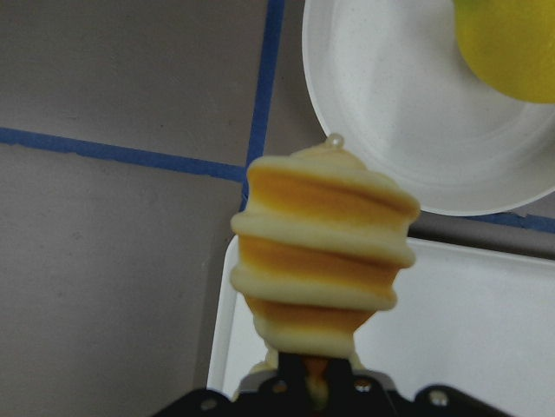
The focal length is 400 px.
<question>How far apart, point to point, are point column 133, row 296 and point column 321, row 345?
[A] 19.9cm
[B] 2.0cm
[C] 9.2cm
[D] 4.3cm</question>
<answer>A</answer>
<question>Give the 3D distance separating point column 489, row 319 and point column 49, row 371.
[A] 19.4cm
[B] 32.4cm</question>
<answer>B</answer>
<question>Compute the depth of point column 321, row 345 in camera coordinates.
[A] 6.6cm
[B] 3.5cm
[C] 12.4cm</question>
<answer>C</answer>
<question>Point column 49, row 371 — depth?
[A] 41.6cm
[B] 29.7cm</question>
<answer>B</answer>
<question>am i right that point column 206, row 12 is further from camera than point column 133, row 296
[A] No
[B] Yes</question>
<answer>A</answer>
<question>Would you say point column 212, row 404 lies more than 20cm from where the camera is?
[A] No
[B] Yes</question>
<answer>A</answer>
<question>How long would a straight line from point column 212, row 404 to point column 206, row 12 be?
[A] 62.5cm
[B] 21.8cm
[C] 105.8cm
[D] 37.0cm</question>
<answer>B</answer>
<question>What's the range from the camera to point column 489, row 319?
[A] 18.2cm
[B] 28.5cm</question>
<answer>B</answer>
